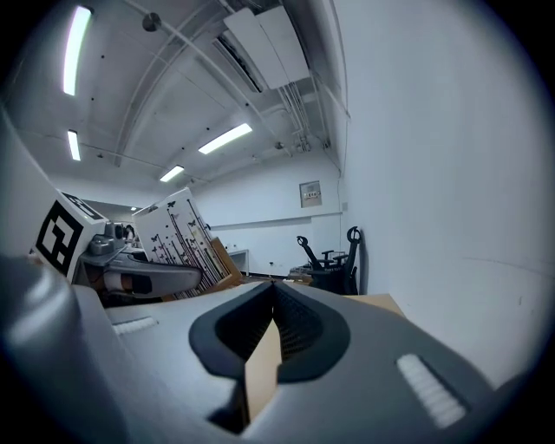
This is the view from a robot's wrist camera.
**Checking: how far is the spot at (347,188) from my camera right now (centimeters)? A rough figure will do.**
192 cm

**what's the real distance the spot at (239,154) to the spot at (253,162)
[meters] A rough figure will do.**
0.40 m

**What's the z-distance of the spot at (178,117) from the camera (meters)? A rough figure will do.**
1.76 m

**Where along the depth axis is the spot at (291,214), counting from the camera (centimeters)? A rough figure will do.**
279 cm

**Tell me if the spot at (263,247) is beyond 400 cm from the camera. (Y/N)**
N

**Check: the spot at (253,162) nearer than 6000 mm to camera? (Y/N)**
Y

